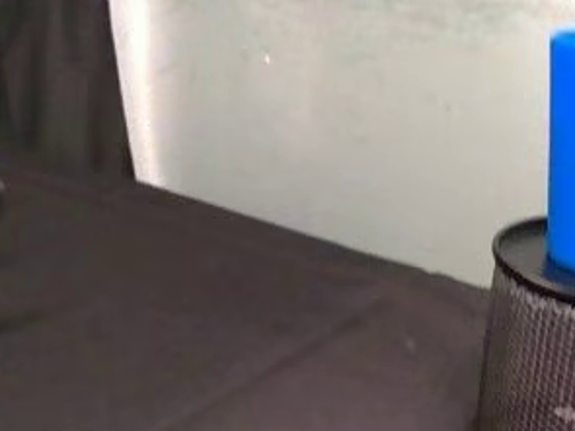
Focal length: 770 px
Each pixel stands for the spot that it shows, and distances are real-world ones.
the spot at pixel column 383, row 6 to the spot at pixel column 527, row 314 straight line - 61 centimeters
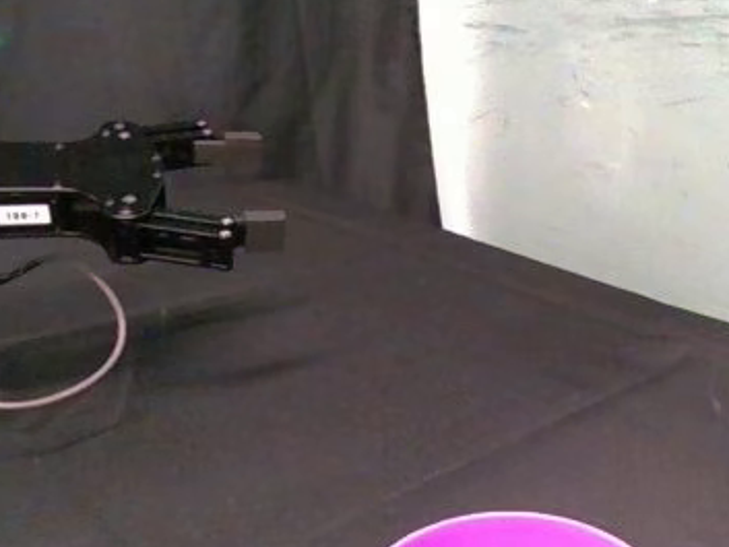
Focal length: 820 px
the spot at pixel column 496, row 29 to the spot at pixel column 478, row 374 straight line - 68 centimeters
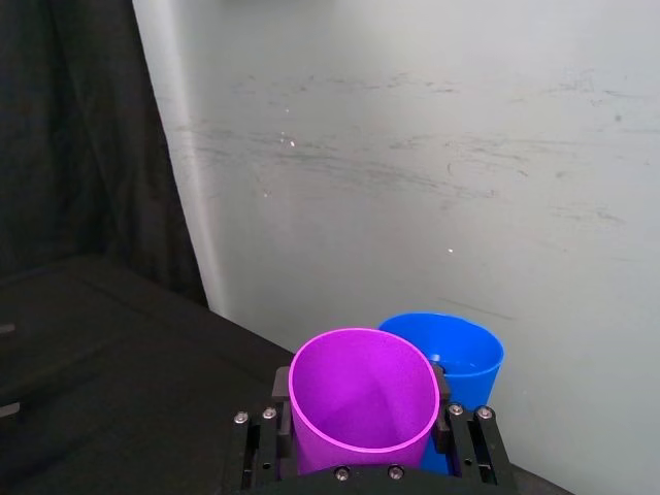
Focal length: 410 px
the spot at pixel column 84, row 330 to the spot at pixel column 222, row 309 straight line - 59 centimeters
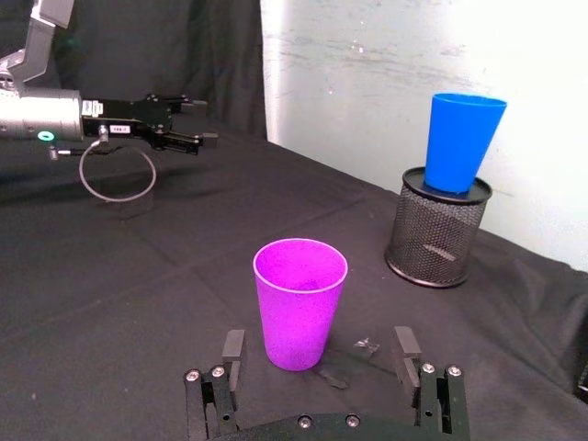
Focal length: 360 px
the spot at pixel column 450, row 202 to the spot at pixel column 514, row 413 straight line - 17 centimeters
